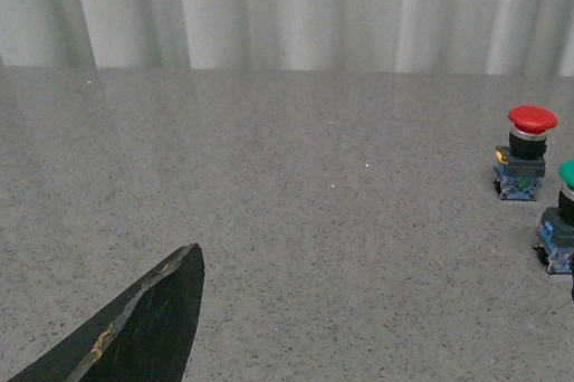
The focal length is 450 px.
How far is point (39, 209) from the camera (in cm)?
36.8
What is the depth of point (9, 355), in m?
0.25
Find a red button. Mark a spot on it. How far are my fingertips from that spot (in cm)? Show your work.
Where the fingertips would meet: at (378, 255), depth ≈ 10.2 cm
Red button: at (532, 120), depth ≈ 35.1 cm
Forward = object depth - fingertip depth = 35.1 - 10.2 = 24.9 cm
Right of the fingertips ≈ 14.3 cm
Down from the fingertips ≈ -5.4 cm
Straight-line distance = sqrt(forward^2 + right^2 + down^2) = sqrt(24.9^2 + 14.3^2 + (-5.4)^2) = 29.2 cm
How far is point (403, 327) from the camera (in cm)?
26.8
